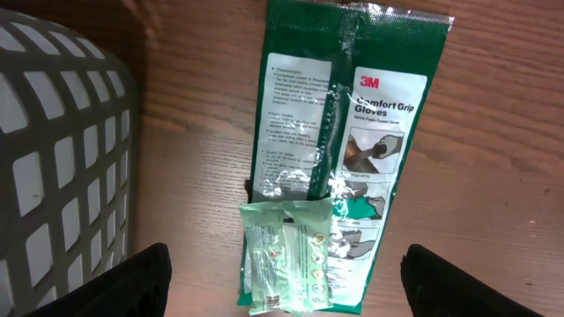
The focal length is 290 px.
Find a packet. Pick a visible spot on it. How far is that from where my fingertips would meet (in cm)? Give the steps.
Where the fingertips would meet: pixel (281, 259), depth ≈ 9.5 cm
Packet: pixel (351, 54), depth ≈ 22.4 cm
Forward = object depth − fingertip depth = 22.4 − 9.5 = 12.9 cm
Right of the fingertips ≈ 5.4 cm
Down from the fingertips ≈ -11.6 cm
Distance = √(forward² + right² + down²) = √(12.9² + 5.4² + (-11.6)²) = 18.2 cm
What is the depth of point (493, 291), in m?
0.063
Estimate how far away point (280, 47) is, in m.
0.224
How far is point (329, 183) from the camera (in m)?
0.256
